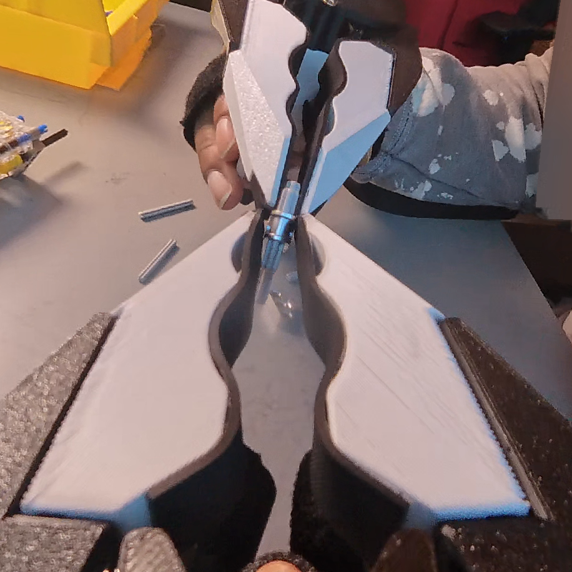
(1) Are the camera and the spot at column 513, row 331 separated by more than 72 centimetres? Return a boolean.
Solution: False
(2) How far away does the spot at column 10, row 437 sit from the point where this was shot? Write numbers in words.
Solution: Seven centimetres
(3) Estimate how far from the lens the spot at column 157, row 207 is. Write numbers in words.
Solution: Thirty-three centimetres
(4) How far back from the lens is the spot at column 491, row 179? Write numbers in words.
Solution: Thirty-eight centimetres
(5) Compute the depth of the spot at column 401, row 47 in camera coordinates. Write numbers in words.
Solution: Twenty-two centimetres
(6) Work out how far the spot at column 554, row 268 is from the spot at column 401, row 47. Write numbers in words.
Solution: Thirty-three centimetres
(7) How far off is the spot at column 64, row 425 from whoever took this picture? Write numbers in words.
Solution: Eight centimetres
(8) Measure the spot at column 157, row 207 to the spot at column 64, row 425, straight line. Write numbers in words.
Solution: Twenty-seven centimetres
